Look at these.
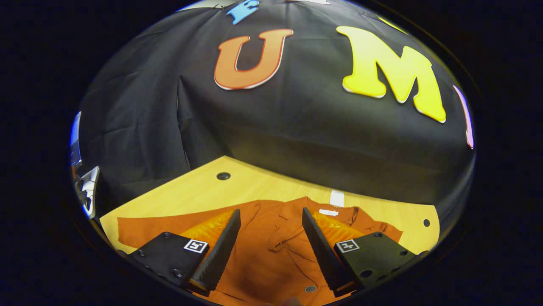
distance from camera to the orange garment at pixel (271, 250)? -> 21.4cm
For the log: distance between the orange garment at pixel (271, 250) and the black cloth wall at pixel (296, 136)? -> 35.0cm
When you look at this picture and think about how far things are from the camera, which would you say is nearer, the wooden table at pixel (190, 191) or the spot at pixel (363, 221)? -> the spot at pixel (363, 221)
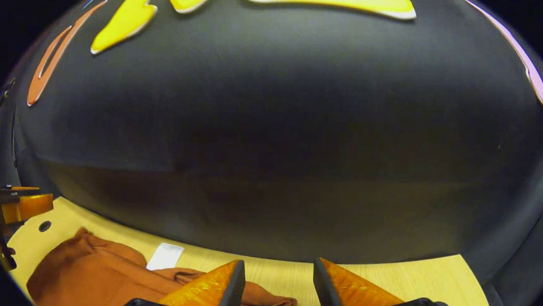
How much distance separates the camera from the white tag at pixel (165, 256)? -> 26.1cm
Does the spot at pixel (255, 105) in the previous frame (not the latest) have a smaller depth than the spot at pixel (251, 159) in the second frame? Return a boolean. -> false
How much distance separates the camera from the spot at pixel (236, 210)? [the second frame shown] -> 21.5cm
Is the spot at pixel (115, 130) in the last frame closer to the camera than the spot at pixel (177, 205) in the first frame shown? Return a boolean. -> true
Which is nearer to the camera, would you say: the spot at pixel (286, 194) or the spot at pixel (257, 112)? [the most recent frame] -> the spot at pixel (257, 112)
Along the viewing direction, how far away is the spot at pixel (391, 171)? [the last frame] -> 16.6cm
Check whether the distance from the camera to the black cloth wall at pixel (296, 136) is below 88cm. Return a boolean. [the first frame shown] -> true
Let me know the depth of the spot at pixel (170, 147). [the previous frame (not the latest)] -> 57.0cm
